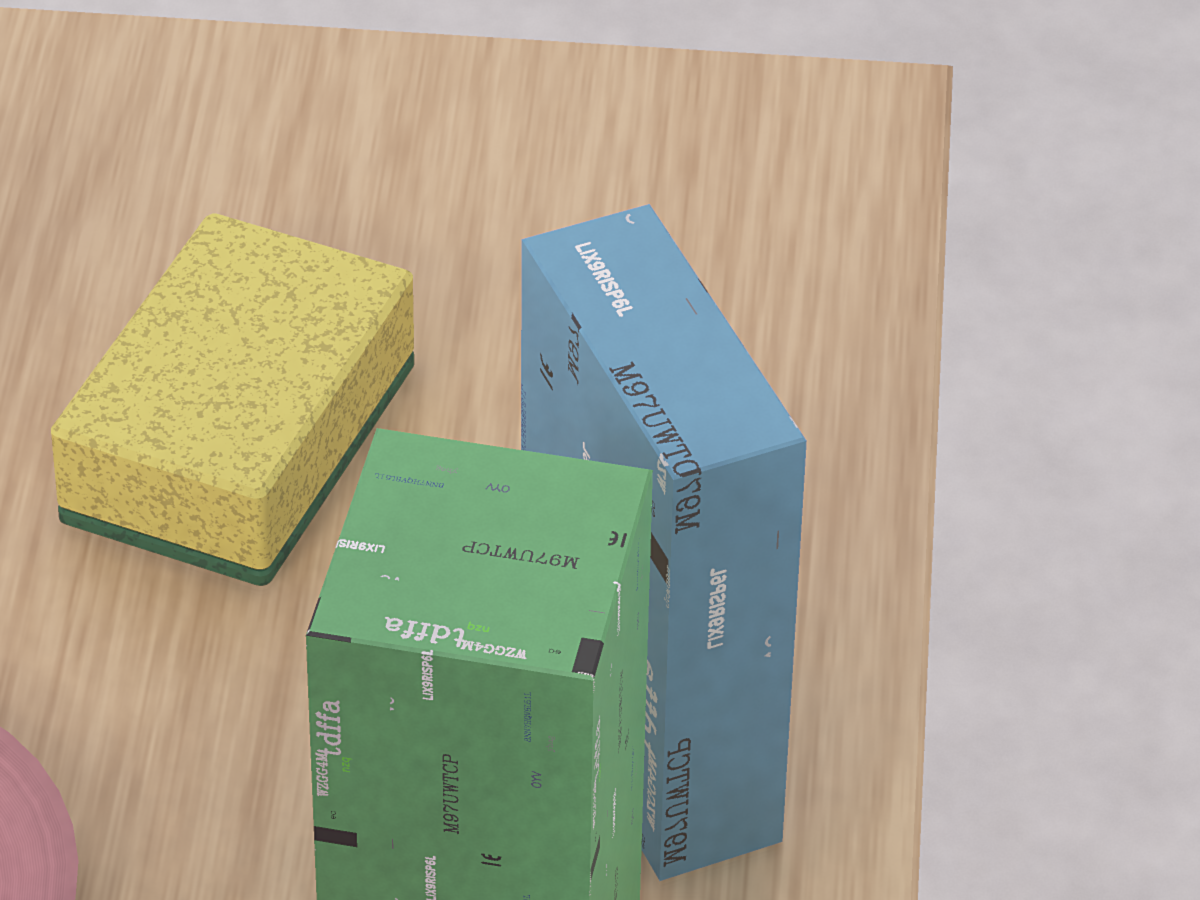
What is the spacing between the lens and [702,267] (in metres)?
1.515

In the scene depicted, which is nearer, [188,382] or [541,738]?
[541,738]

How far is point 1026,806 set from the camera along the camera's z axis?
239.1 cm

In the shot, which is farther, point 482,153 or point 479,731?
point 482,153

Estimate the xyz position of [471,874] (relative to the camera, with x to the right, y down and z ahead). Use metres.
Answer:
(-0.032, 0.104, 1.191)

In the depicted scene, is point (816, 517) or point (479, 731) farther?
point (816, 517)

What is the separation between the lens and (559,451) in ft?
4.298

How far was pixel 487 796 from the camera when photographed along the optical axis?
1.170 m

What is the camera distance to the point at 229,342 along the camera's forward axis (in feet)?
4.692

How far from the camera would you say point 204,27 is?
1.597 metres

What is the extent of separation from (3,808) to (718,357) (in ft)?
0.795

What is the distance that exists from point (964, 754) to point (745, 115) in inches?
35.30

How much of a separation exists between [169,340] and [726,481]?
0.257 metres

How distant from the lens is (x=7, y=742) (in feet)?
4.409

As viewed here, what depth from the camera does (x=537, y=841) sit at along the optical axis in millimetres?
1178

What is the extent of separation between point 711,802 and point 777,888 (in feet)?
0.110

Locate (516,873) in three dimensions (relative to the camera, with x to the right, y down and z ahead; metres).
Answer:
(-0.020, 0.104, 1.188)

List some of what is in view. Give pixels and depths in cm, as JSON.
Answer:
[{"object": "sponge", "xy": [234, 399], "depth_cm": 141.3}]
